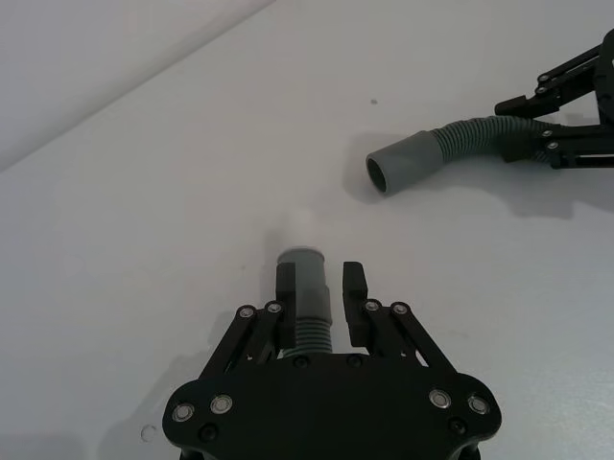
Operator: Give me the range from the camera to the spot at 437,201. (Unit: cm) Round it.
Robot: The camera is 21 cm from the spot at 437,201.
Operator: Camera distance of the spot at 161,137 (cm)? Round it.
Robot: It's about 21 cm away.
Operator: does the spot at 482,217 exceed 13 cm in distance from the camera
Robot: yes
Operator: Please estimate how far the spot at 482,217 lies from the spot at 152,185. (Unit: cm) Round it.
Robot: Around 18 cm.
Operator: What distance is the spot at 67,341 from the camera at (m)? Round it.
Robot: Roughly 0.15 m.
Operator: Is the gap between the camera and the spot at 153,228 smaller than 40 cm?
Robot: yes
